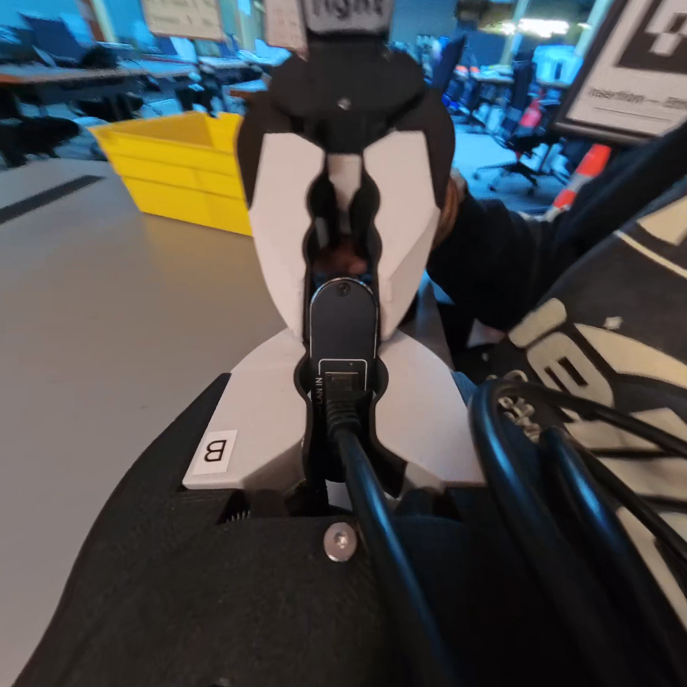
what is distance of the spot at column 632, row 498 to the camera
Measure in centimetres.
Approximately 10.4 cm.
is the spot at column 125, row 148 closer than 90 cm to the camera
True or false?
true
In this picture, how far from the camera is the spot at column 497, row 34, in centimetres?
Looks like 432.4 cm.
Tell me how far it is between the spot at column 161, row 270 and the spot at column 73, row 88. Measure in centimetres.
Roughly 249.1 cm.
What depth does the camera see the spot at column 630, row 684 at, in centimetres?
3.7 cm, roughly.
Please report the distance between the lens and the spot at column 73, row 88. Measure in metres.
Its depth is about 1.748 m.
